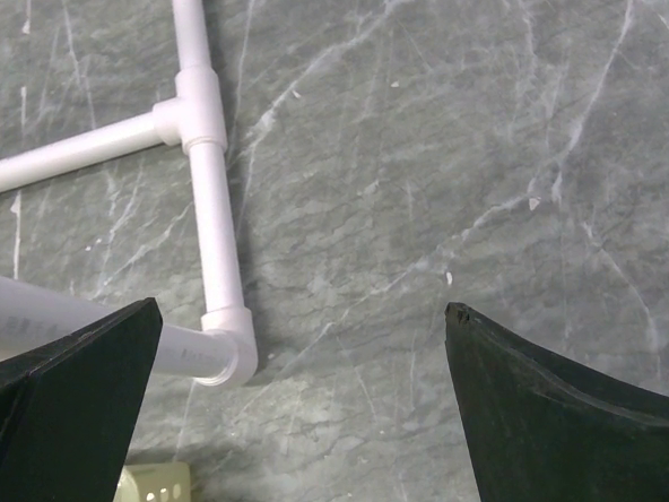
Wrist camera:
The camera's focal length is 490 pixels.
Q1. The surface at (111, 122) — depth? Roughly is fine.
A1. 16 inches

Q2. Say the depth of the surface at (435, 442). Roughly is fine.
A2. 12 inches

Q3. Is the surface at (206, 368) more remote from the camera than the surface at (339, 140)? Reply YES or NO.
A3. NO

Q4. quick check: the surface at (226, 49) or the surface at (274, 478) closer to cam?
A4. The surface at (274, 478)

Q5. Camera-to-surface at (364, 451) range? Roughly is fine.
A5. 12 inches

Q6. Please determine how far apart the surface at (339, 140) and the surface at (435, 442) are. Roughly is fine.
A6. 9 inches

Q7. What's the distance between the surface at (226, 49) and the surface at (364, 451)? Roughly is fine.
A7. 13 inches

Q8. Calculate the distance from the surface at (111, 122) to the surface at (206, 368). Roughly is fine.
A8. 10 inches

